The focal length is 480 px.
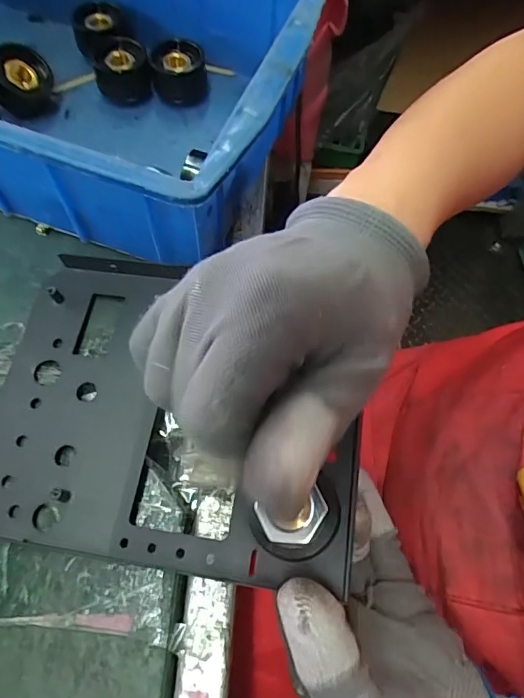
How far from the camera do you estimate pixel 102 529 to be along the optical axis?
0.729ft

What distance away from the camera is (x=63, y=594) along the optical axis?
21.8 cm

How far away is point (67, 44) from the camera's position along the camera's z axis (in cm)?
37.1

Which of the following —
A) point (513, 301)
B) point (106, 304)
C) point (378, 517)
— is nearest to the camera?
point (378, 517)

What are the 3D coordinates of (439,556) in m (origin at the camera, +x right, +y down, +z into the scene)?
(0.116, 0.136, 0.312)

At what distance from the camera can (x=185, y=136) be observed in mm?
341

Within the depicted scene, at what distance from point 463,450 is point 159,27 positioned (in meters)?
0.381

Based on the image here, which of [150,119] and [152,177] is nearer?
[152,177]

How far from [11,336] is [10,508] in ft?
0.313

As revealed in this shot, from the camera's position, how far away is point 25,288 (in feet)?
0.937

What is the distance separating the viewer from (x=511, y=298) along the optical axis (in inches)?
48.93

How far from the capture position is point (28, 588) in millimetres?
219

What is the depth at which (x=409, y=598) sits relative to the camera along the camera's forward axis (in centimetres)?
22.4

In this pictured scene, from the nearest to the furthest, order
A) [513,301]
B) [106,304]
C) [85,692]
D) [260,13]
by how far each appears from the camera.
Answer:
[85,692]
[106,304]
[260,13]
[513,301]

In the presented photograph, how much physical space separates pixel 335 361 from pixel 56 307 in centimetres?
19.0

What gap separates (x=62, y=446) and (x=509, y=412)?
28.2 cm

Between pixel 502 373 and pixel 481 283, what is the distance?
97.1cm

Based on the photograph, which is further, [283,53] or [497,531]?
[497,531]

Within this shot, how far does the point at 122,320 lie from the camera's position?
27.5 centimetres

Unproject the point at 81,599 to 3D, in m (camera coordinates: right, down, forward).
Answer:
(-0.082, 0.114, 0.218)

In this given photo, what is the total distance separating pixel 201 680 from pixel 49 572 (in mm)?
84

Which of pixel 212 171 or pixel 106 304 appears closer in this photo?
pixel 212 171

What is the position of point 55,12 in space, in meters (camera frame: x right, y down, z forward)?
(-0.166, -0.271, 0.384)
